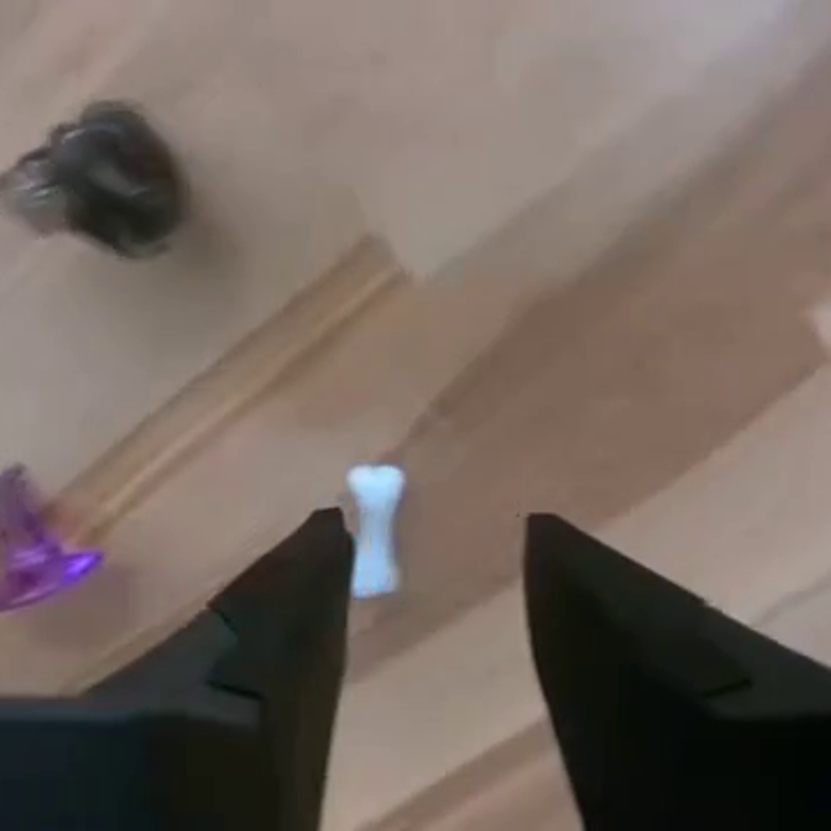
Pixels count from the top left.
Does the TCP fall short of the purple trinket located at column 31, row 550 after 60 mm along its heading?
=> No
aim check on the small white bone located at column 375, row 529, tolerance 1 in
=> Yes
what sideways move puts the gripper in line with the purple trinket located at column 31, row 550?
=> Roughly 7.3 cm to the left for the purple trinket located at column 31, row 550.
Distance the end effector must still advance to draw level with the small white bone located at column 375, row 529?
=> Estimated 2.7 cm.
